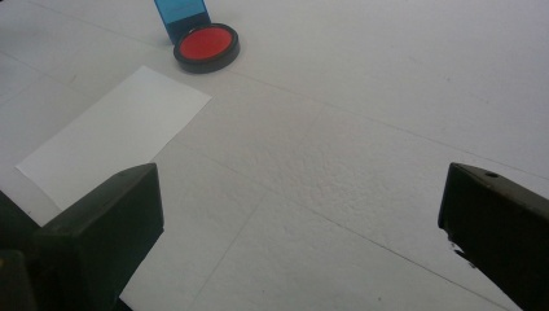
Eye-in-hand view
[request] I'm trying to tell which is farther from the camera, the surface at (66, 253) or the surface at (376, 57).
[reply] The surface at (376, 57) is further away.
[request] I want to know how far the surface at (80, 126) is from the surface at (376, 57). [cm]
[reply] approx 29cm
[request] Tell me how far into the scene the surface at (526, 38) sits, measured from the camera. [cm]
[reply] It's 26cm away.
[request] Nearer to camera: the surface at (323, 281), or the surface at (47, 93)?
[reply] It looks like the surface at (323, 281) is nearer.
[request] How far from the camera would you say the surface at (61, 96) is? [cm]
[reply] Its depth is about 29cm.
